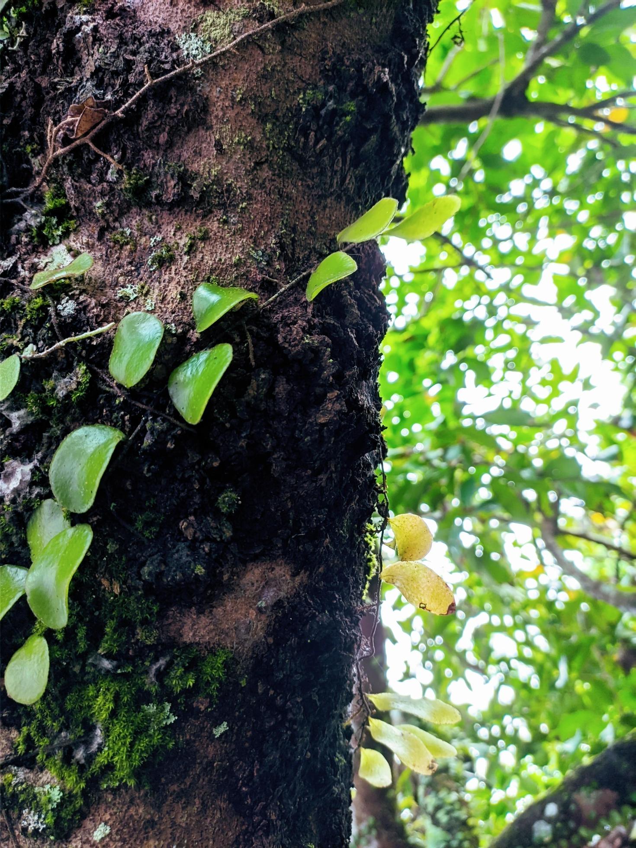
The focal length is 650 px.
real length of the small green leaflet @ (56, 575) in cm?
3.4 centimetres

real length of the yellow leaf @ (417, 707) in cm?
4.8 centimetres

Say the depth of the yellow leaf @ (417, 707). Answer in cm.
32.4 centimetres

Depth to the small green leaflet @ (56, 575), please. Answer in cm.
21.1 centimetres

